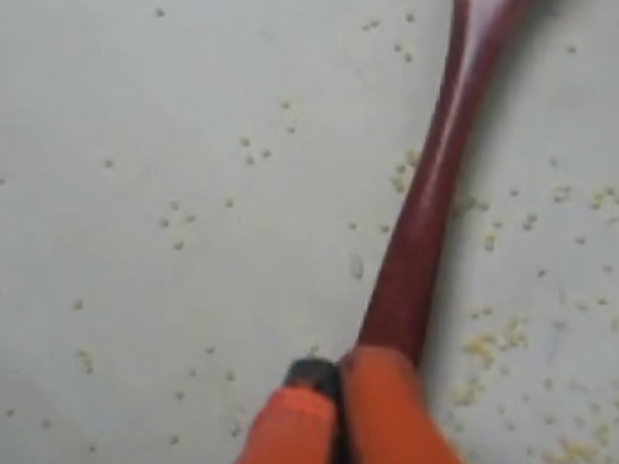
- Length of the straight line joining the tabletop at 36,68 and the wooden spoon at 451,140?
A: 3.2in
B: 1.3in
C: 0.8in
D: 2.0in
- A
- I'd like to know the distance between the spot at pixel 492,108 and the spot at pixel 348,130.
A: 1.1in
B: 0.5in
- A
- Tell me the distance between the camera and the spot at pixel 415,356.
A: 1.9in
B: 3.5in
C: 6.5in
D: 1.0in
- C
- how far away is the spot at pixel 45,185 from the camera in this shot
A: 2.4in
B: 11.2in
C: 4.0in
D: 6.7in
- D
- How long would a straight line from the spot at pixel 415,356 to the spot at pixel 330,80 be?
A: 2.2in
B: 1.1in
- A
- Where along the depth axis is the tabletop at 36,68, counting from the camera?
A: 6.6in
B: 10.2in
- A
